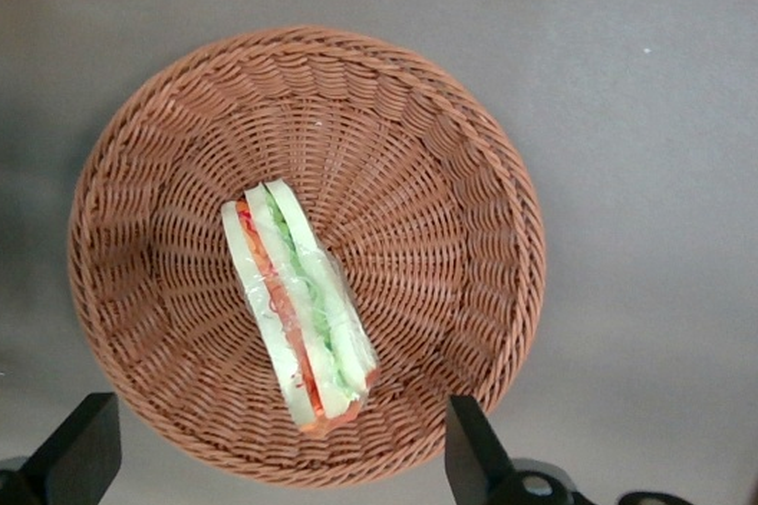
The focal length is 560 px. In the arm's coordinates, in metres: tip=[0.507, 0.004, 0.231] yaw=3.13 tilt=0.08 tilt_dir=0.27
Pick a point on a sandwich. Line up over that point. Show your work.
Sandwich: at (297, 310)
Spot straight below the gripper: (327, 262)
Offset right in the image ≈ -0.015 m
Offset up in the image ≈ -0.020 m
Image right, in the arm's axes = (cos(yaw), sin(yaw)) = (cos(3.13), sin(3.13)) = (-1.000, 0.012)
Image up, in the arm's axes = (-sin(yaw), cos(yaw)) = (-0.012, -1.000)
Move = offset right × image right + offset up × image up = -0.015 × (-1.000, 0.012) + (-0.020) × (-0.012, -1.000) = (0.015, 0.020) m
Target = tip + move = (0.507, 0.004) + (0.015, 0.020) = (0.522, 0.024) m
Length of the move = √(0.015² + 0.020²) = 0.025 m
Lined up to begin with (within 0.02 m)? 0.025 ≥ 0.02, so no
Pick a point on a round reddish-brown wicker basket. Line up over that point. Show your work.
Round reddish-brown wicker basket: at (152, 159)
Spot straight below the gripper: (327, 262)
Offset right in the image ≈ -0.116 m
Offset up in the image ≈ 0.056 m
Image right, in the arm's axes = (cos(yaw), sin(yaw)) = (cos(3.13), sin(3.13)) = (-1.000, 0.012)
Image up, in the arm's axes = (-sin(yaw), cos(yaw)) = (-0.012, -1.000)
Move = offset right × image right + offset up × image up = -0.116 × (-1.000, 0.012) + 0.056 × (-0.012, -1.000) = (0.115, -0.057) m
Target = tip + move = (0.507, 0.004) + (0.115, -0.057) = (0.622, -0.053) m
Length of the move = √(0.115² + (-0.057)²) = 0.128 m
Lined up to begin with (within 0.02 m)? 0.128 ≥ 0.02, so no
